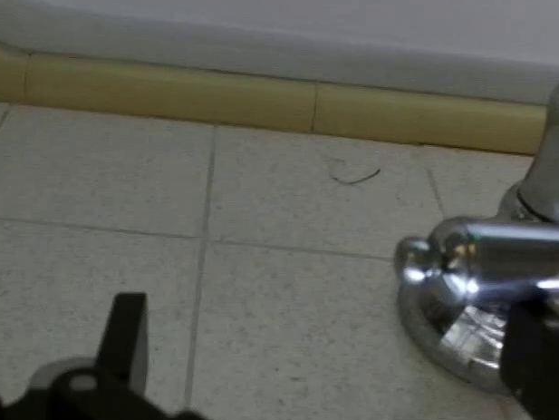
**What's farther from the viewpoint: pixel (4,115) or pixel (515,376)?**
pixel (4,115)

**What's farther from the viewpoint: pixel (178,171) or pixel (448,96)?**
pixel (448,96)

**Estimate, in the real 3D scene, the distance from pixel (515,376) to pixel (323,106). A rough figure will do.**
about 0.22 m

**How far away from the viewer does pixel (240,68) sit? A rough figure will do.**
about 0.36 m

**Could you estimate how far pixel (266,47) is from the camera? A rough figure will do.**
about 0.36 m

